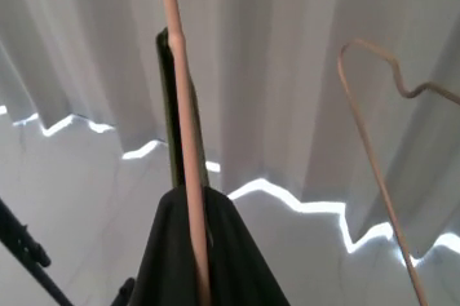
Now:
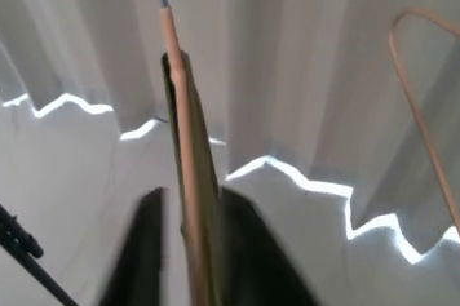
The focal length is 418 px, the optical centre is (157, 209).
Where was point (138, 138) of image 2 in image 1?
[140, 158]
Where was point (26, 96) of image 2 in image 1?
[36, 115]
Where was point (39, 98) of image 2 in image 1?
[48, 117]
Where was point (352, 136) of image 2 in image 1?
[344, 152]
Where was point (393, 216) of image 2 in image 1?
[388, 224]
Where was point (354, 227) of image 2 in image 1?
[354, 241]
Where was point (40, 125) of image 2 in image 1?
[48, 144]
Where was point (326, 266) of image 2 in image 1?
[323, 278]
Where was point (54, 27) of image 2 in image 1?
[61, 53]
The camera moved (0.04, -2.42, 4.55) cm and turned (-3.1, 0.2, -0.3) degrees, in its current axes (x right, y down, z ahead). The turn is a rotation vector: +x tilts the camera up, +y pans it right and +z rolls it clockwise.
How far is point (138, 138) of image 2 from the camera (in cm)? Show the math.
Same point in image 1: (140, 158)
Lens distortion: small
Without the rotation = (140, 158) rotated by (3.1, -0.2, 0.3) degrees = (139, 135)
Parallax in y = 135 - 138 = -3 px, too small to triangulate
Depth by eye ~ 145.7 cm
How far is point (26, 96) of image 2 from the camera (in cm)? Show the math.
Same point in image 1: (36, 115)
Lens distortion: small
Without the rotation = (36, 115) rotated by (3.1, -0.2, 0.3) degrees = (33, 90)
Parallax in x = 33 - 26 = 7 px, too small to triangulate
Depth by eye ~ 161.2 cm
